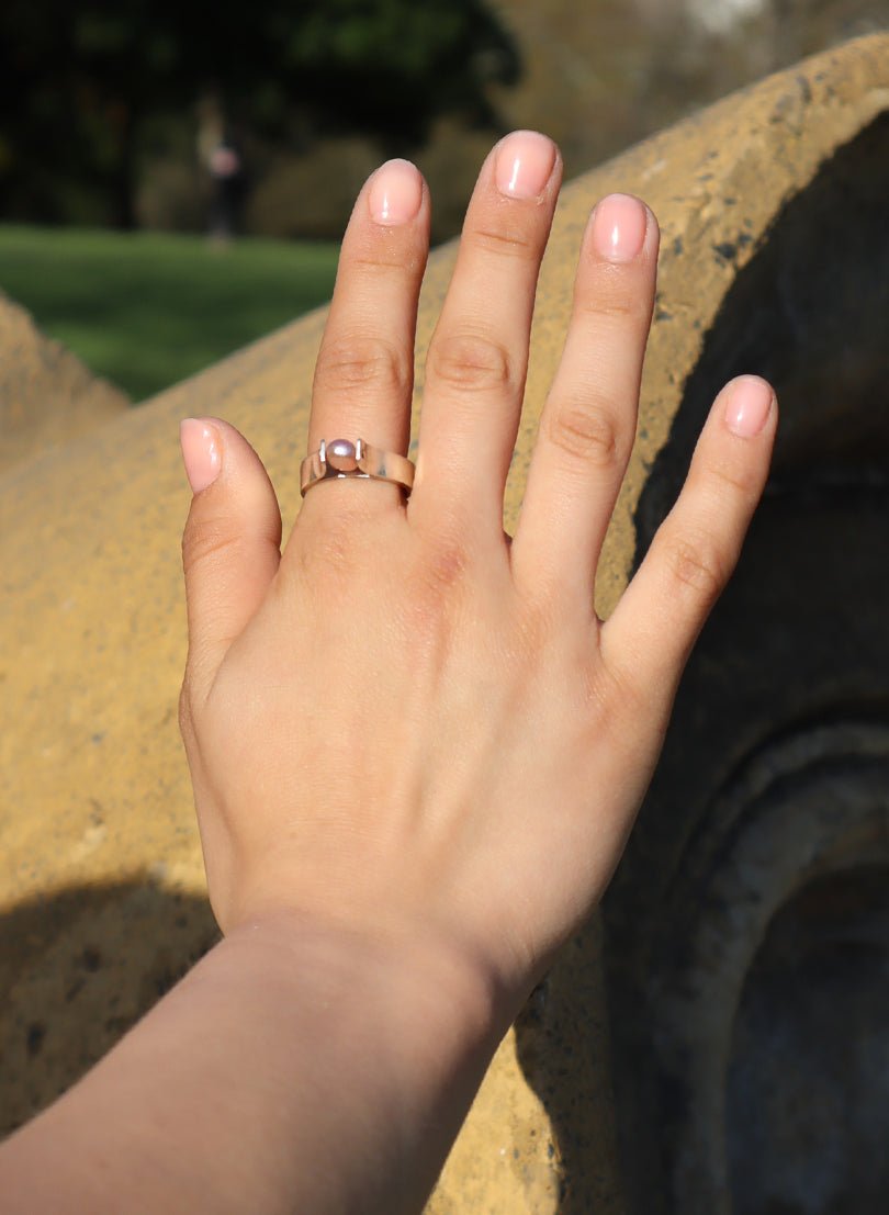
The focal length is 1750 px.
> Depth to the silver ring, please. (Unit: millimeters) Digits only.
331
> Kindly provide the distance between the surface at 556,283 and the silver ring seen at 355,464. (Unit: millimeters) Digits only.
96
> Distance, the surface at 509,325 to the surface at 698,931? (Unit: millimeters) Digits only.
161
